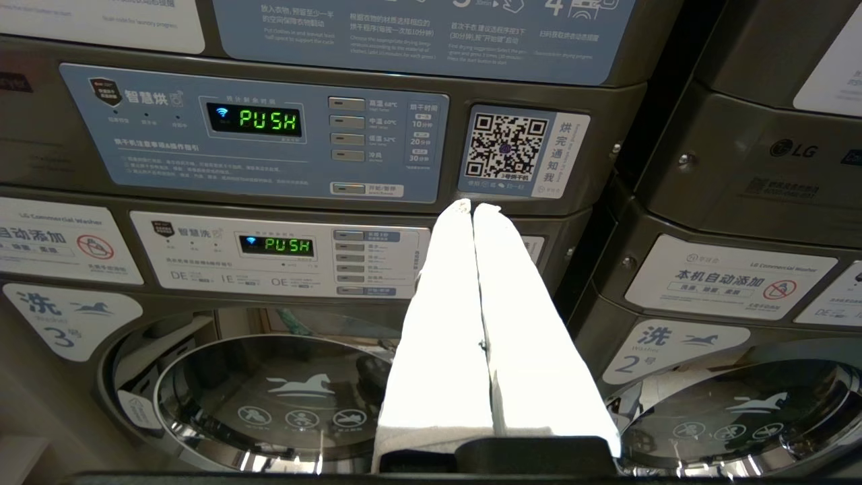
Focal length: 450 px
<question>will need to grip the QR sticker, how wide is it
[centimeters]</question>
<answer>~6.3 cm</answer>
<question>What depth would a depth sensor at the camera report for the matt white label near 698,278? [centimeters]</question>
<answer>~49.6 cm</answer>
<question>How far does the matt white label near 698,278 extend at its longest? [centimeters]</question>
<answer>~19.2 cm</answer>
<question>How far does the camera sit from the QR sticker? [centimeters]</question>
<answer>~37.6 cm</answer>
